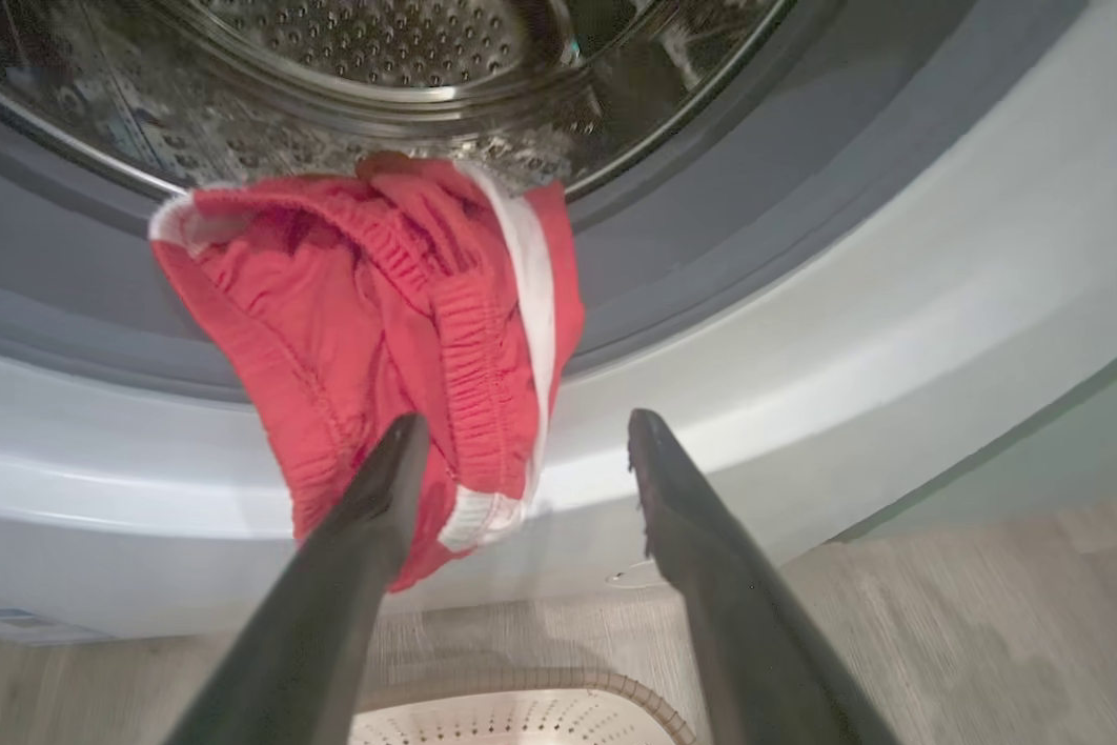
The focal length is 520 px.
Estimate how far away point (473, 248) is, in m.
0.17
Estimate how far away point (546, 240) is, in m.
0.18
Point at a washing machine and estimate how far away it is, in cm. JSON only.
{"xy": [893, 182], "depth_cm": 14.4}
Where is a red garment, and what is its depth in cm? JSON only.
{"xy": [341, 275], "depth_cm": 17.7}
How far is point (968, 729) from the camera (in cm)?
44.7
